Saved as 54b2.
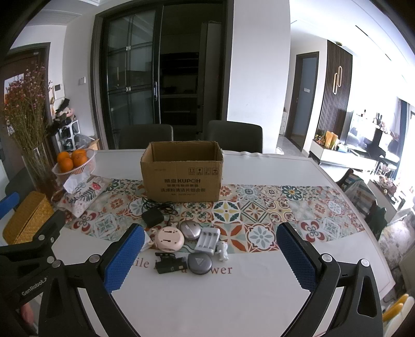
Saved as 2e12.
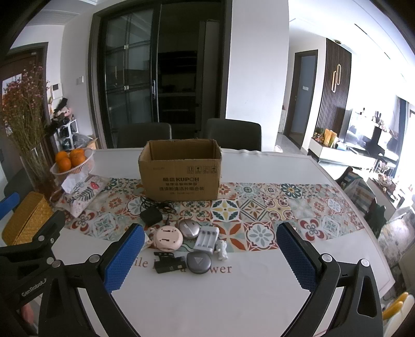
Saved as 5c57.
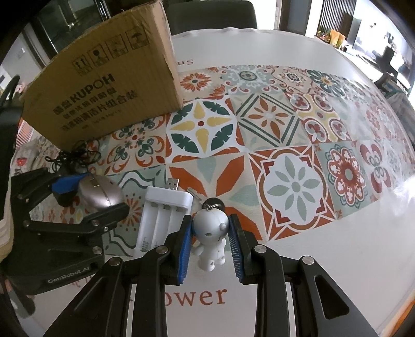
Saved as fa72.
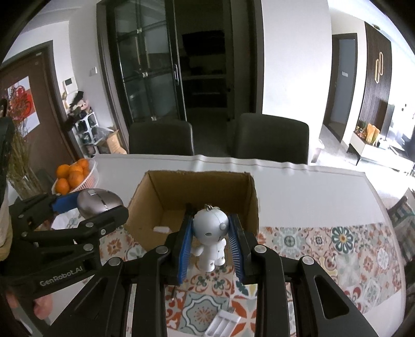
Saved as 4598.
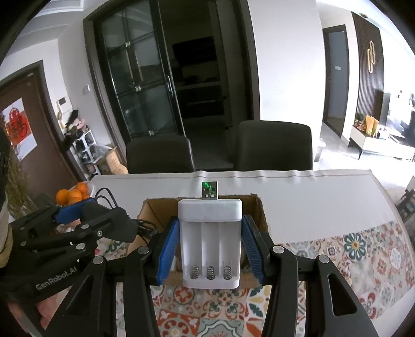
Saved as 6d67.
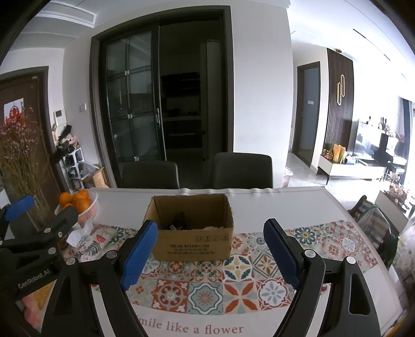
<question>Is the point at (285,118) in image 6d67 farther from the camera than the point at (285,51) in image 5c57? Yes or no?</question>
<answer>yes</answer>
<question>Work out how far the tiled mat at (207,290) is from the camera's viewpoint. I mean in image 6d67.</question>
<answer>~0.352 metres</answer>
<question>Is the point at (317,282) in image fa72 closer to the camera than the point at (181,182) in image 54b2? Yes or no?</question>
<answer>yes</answer>
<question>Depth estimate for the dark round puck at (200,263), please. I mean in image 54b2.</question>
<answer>~0.312 metres</answer>
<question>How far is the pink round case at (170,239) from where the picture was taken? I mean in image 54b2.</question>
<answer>~0.353 metres</answer>
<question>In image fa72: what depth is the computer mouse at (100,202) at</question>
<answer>~0.120 metres</answer>
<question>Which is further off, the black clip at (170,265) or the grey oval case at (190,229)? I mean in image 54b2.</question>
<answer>the grey oval case</answer>
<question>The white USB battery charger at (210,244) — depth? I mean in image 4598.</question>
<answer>~0.111 metres</answer>
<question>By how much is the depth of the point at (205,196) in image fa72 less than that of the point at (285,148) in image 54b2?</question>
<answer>2.546 metres</answer>
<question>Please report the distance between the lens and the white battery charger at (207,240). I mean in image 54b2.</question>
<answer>~0.381 metres</answer>
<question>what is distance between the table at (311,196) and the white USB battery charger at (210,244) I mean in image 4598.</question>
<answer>~0.468 metres</answer>
